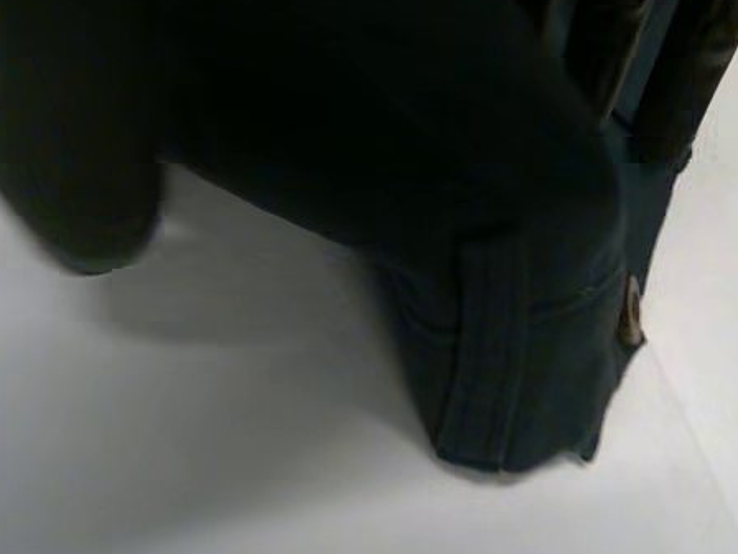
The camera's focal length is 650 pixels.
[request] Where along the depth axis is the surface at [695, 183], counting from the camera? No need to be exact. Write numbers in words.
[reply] Two hundred seventy-five millimetres.
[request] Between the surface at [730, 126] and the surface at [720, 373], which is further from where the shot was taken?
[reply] The surface at [730, 126].
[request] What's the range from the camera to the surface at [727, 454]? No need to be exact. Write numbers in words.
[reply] One hundred ninety-three millimetres.
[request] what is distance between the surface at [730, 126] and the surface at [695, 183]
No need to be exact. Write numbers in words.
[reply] One hundred three millimetres.
